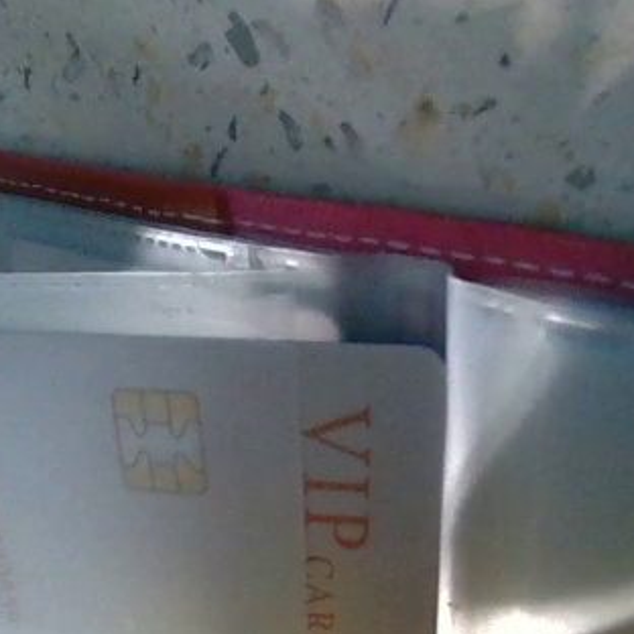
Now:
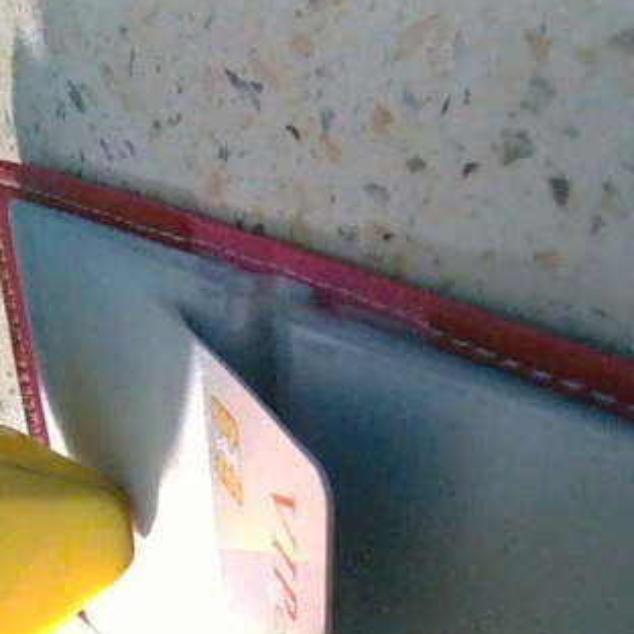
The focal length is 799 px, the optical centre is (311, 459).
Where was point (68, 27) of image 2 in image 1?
out of view
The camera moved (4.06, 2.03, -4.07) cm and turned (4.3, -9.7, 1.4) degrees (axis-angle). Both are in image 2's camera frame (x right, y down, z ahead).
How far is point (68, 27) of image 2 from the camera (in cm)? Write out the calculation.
In image 1: out of view, so can't triangulate
Estimated depth ~ 11.3 cm
